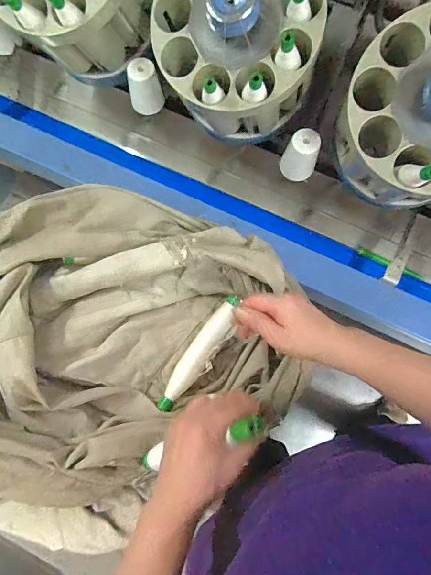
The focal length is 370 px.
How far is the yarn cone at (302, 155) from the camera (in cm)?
62.8
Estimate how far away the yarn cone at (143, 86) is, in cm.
65.2
